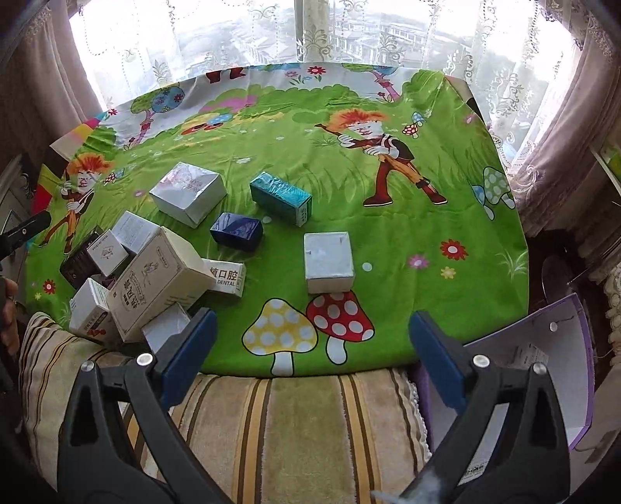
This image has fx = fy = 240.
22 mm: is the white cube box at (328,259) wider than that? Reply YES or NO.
YES
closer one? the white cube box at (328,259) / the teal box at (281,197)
The white cube box is nearer.
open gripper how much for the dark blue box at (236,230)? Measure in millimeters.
Looks like 36 mm.
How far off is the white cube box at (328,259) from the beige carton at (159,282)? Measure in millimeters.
That's roughly 139 mm.
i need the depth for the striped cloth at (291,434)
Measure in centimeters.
About 11.3 cm.
